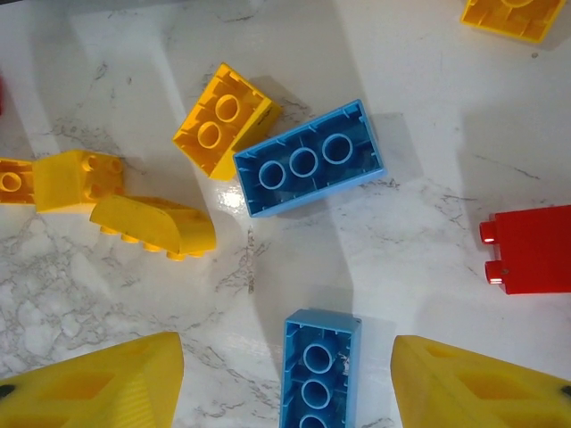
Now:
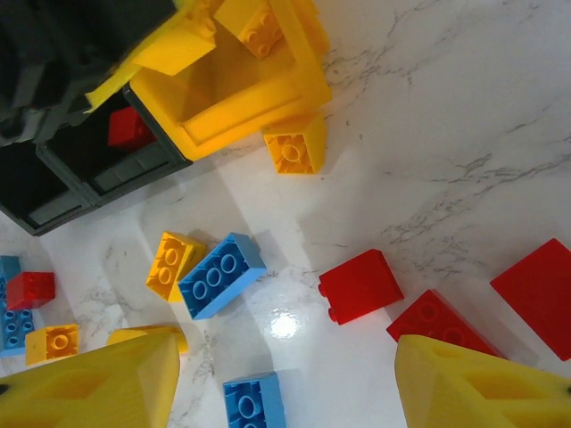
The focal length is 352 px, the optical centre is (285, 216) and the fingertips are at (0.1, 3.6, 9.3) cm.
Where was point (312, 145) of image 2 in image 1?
out of view
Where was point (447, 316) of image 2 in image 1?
out of view
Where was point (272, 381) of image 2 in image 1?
[358, 332]
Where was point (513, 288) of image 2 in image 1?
out of view
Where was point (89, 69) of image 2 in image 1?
out of view
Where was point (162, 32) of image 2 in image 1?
out of view
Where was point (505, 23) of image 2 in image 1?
out of view
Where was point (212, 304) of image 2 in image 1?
[290, 203]
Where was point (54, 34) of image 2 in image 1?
out of view
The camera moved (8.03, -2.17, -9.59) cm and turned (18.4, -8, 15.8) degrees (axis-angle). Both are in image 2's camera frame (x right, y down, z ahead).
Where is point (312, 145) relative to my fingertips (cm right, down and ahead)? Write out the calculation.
Same point in image 1: out of view, so can't triangulate
Estimated depth ≈ 22.7 cm
Right of the camera = (x - centre x) × depth / focal length = (312 - 285) × 22.7 / 352 = 1.7 cm
Down from the camera = (y - centre y) × depth / focal length = (145 - 216) × 22.7 / 352 = -4.6 cm
Offset = (right, down, depth) - fingertips = (1.7, -4.6, 22.7) - (0.1, 3.6, 9.3) = (1.6, -8.2, 13.4) cm
Would closing now pinch that exact spot? no
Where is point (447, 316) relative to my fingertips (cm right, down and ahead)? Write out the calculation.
Same point in image 1: out of view, so can't triangulate
Estimated depth ≈ 17.1 cm
Right of the camera = (x - centre x) × depth / focal length = (447 - 285) × 17.1 / 352 = 7.9 cm
Down from the camera = (y - centre y) × depth / focal length = (316 - 216) × 17.1 / 352 = 4.9 cm
Offset = (right, down, depth) - fingertips = (7.9, 4.9, 17.1) - (0.1, 3.6, 9.3) = (7.8, 1.3, 7.8) cm
Would closing now pinch that exact spot? no
